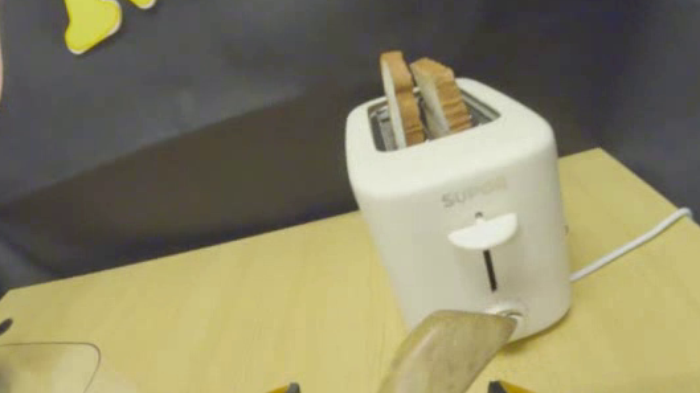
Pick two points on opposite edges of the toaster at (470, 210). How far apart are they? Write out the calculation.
Real size ≈ 11.6 cm
Endpoints: (367, 224), (561, 198)
Size in the image = √((561 − 367)² + (224 − 198)²) = 196 px
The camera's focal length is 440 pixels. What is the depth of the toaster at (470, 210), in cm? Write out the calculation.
Depth = focal length × real size / size in the image = 440 × 11.6 / 196 = 26.0 cm
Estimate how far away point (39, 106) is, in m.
0.471
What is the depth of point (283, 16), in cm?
38.2
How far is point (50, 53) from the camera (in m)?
0.426
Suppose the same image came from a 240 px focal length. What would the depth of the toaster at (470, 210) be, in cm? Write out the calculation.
Depth = focal length × real size / size in the image = 240 × 11.6 / 196 = 14.2 cm
